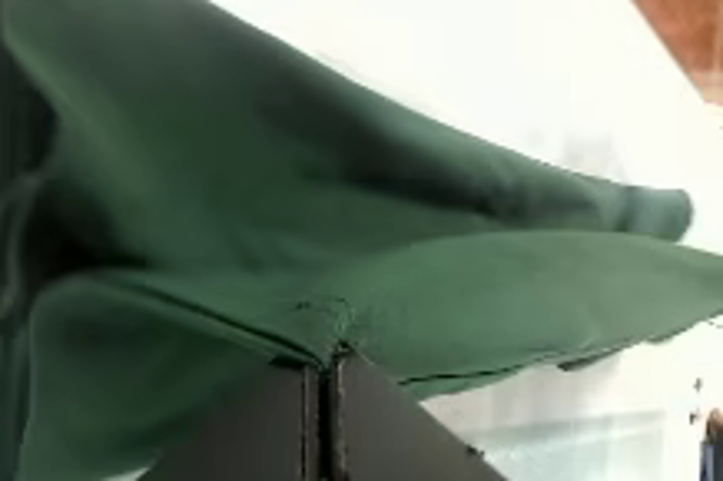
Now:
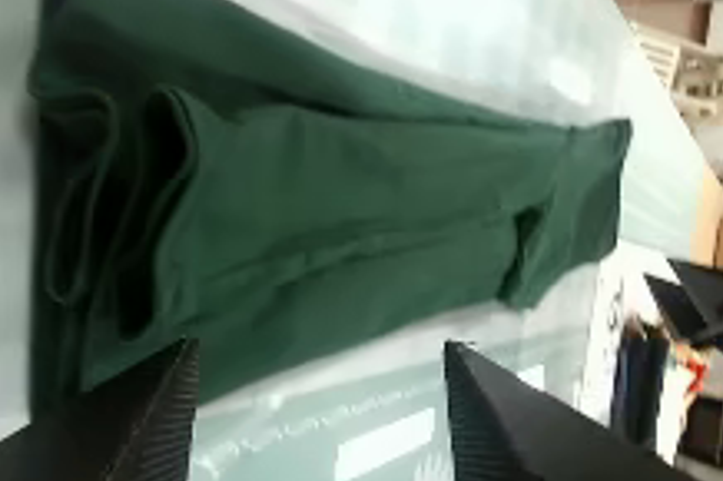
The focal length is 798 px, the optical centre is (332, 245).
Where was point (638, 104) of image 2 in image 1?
[710, 180]
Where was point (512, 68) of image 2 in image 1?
[559, 124]
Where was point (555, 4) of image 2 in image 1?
[608, 66]
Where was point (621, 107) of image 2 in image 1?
[690, 181]
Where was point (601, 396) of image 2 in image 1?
out of view
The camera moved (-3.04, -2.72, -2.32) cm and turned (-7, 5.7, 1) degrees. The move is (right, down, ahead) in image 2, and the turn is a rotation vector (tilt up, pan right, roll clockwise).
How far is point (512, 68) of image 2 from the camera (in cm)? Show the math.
Same point in image 1: (559, 124)
Lens distortion: small
With the camera's turn undone = (559, 124) rotated by (7, -5.7, -1) degrees = (477, 23)
Parallax in y = 23 - 68 = -45 px
Pixels from centre = 23 - 245 = -222 px
Depth = (focal length · move down - pixels from centre · move ahead) / parallax = (798 · (-2.72) - (-222) · (-2.32)) / (-45) = (-2170.56 - 515.04) / (-45) = -2685.6 / (-45) = 59.7 cm
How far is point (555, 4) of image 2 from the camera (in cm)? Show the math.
Same point in image 1: (608, 66)
Lens distortion: small
With the camera's turn undone = (608, 66) rotated by (7, -5.7, -1) degrees = (526, -37)
Parallax in y = -37 - 4 = -41 px
Pixels from centre = -37 - 245 = -282 px
Depth = (focal length · move down - pixels from centre · move ahead) / parallax = (798 · (-2.72) - (-282) · (-2.32)) / (-41) = (-2170.56 - 654.24) / (-41) = -2824.8 / (-41) = 68.9 cm
